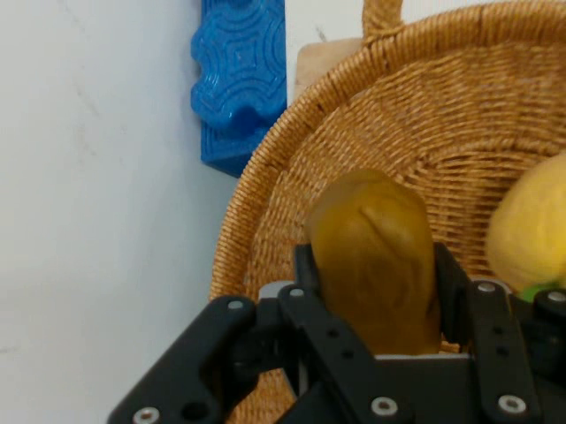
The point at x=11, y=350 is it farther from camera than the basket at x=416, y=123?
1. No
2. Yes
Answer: 2.
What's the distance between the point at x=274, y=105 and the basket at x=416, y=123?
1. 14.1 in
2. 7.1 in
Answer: 2.
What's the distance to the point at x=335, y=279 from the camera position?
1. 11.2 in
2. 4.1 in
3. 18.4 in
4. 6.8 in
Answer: 4.
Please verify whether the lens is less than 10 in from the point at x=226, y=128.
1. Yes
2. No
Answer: 2.
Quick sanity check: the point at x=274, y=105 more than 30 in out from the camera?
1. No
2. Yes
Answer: 1.
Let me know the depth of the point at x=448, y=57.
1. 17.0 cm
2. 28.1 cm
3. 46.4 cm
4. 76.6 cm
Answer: 2.
